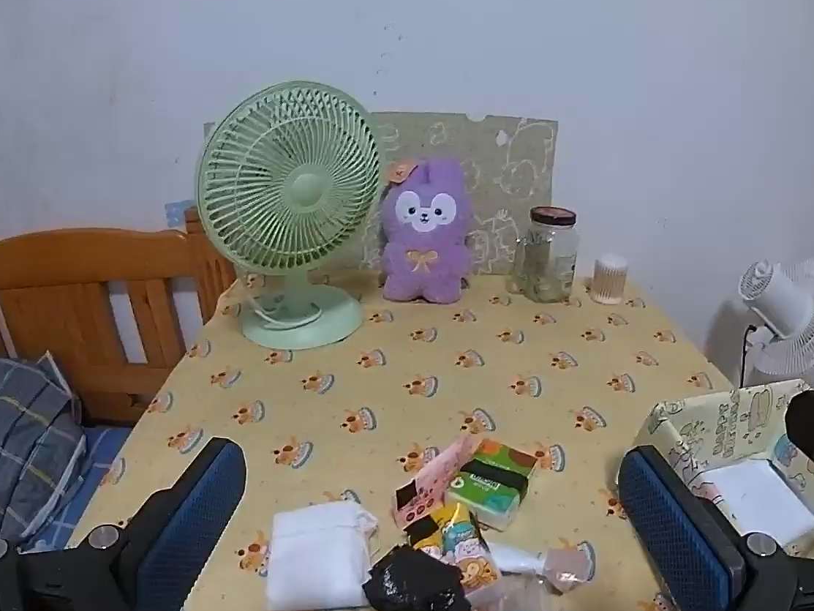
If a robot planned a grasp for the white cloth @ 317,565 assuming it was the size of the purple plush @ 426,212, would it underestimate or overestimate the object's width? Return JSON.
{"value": "overestimate"}
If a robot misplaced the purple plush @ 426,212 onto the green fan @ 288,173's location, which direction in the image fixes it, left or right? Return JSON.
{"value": "right"}
